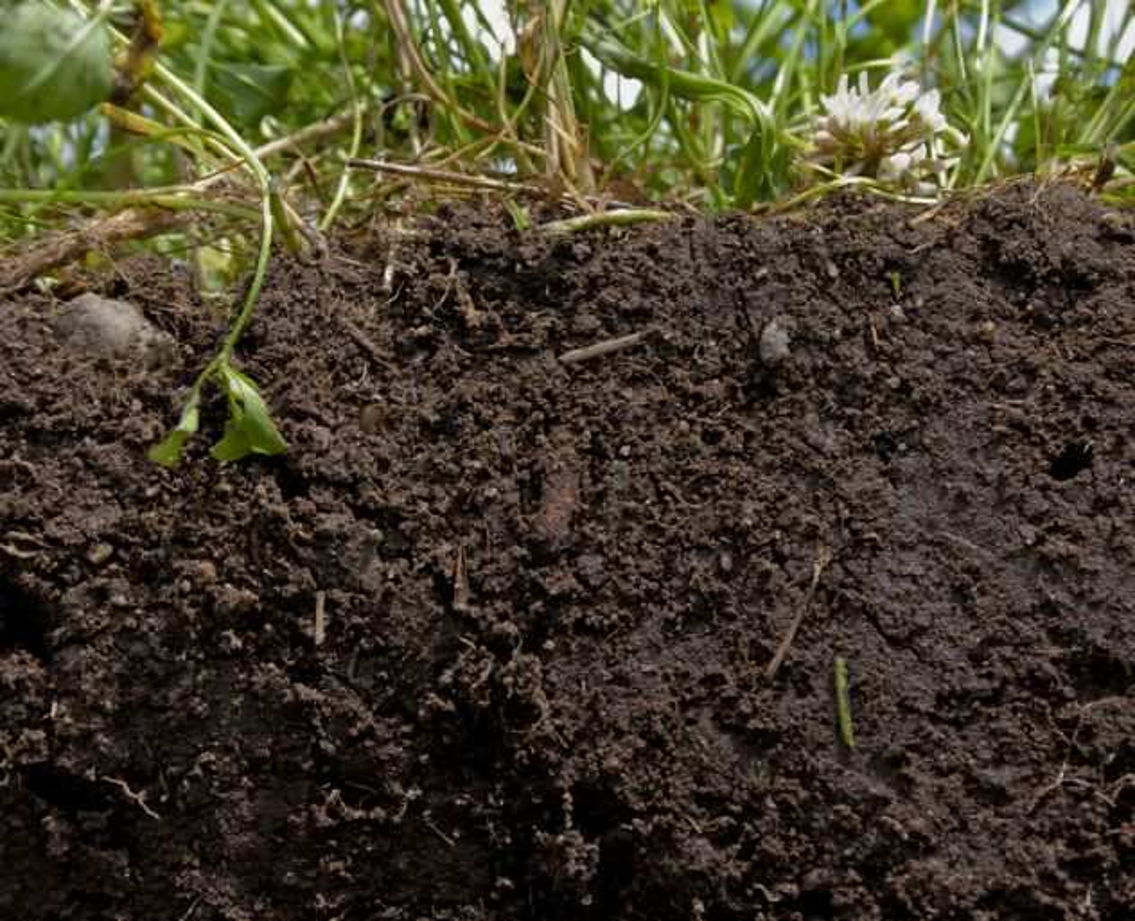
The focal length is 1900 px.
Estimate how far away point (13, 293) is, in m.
0.254
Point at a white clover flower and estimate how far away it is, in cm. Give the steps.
Location: (886, 133)
Edges: (816, 119), (959, 148)
Size in pixels = √((959 − 816)² + (148 − 119)²) = 146 px
Real size ≈ 2.1 cm
Depth = focal length × real size / size in pixels = 1900 × 2.1 / 146 = 27.3 cm
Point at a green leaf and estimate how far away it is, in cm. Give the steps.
Location: (245, 421)
Edges: (232, 367), (254, 453)
Size in pixels = √((254 − 232)² + (453 − 367)²) = 89 px
Real size ≈ 1.1 cm
Depth = focal length × real size / size in pixels = 1900 × 1.1 / 89 = 23.5 cm
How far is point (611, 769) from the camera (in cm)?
23.1
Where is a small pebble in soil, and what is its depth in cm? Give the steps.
Location: (112, 331)
Edges: (60, 313), (173, 350)
Size in pixels = √((173 − 60)² + (350 − 313)²) = 119 px
Real size ≈ 1.6 cm
Depth = focal length × real size / size in pixels = 1900 × 1.6 / 119 = 25.5 cm
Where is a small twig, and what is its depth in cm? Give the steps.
Location: (444, 176)
Edges: (347, 160), (541, 191)
Size in pixels = √((541 − 347)² + (191 − 160)²) = 196 px
Real size ≈ 2.6 cm
Depth = focal length × real size / size in pixels = 1900 × 2.6 / 196 = 25.2 cm
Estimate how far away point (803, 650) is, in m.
0.233
